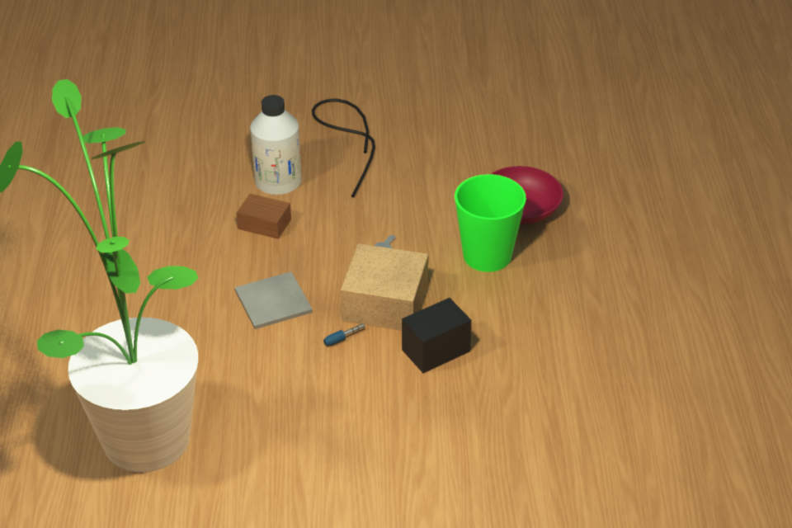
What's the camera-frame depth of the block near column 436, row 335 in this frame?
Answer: 1.73 m.
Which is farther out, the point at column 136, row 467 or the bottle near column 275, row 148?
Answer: The bottle near column 275, row 148.
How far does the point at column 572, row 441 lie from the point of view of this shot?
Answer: 1.67 m.
